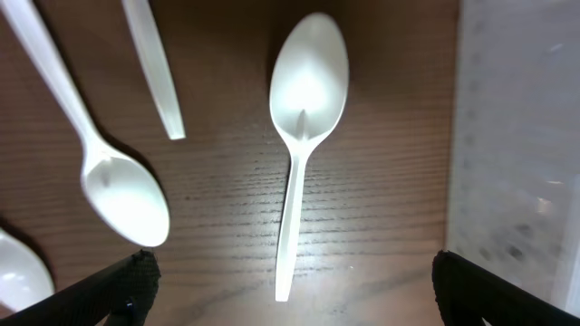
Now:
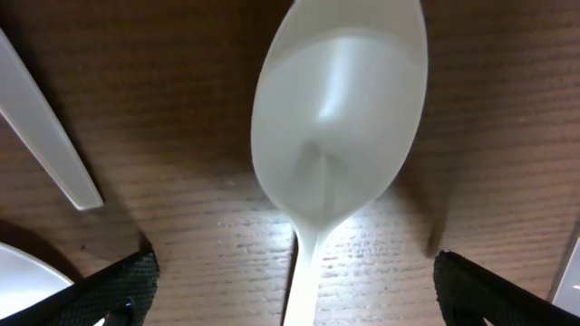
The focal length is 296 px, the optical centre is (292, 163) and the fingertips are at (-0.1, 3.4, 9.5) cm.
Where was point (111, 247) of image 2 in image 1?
[183, 166]
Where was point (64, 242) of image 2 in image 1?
[158, 162]
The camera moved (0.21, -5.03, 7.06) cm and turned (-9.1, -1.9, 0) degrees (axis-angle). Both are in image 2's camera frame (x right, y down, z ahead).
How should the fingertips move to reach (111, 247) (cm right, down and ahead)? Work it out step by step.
Match in image 1: (183, 166)
Lens distortion: small
Without the rotation = (183, 166) rotated by (9.1, 1.9, 0) degrees = (193, 119)
Disparity in y = 119 - 247 = -128 px
Pixels from centre = 119 - 163 = -44 px
Depth = (focal length * move down - pixels from centre * move ahead) / disparity = (296 * (-5.03) - (-44) * 7.06) / (-128) = (-1488.88 - (-310.64)) / (-128) = -1178.24 / (-128) = 9.2 cm
Right of the camera = (x - centre x) * depth / focal length = (111 - 292) * 9.2 / 296 = -5.6 cm
Down from the camera = (y - centre y) * depth / focal length = (247 - 163) * 9.2 / 296 = 2.6 cm
From the fingertips = (right, down, depth) - fingertips = (-5.6, 2.6, 9.2) - (-0.1, 3.4, 9.5) = (-5.5, -0.8, -0.3) cm
If I closed now, would that point be between the fingertips? no
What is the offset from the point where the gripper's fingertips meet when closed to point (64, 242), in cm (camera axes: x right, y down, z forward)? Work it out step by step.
Match in image 1: (158, 162)
Lens distortion: small
Without the rotation = (158, 162) rotated by (9.1, 1.9, 0) degrees = (168, 115)
Disparity in y = 115 - 242 = -127 px
Pixels from centre = 115 - 163 = -48 px
Depth = (focal length * move down - pixels from centre * move ahead) / disparity = (296 * (-5.03) - (-48) * 7.06) / (-127) = (-1488.88 - (-338.88)) / (-127) = -1150 / (-127) = 9.1 cm
Right of the camera = (x - centre x) * depth / focal length = (64 - 292) * 9.1 / 296 = -7.0 cm
Down from the camera = (y - centre y) * depth / focal length = (242 - 163) * 9.1 / 296 = 2.4 cm
From the fingertips = (right, down, depth) - fingertips = (-7.0, 2.4, 9.1) - (-0.1, 3.4, 9.5) = (-6.9, -1.0, -0.4) cm
If I closed now, would that point be between the fingertips? no
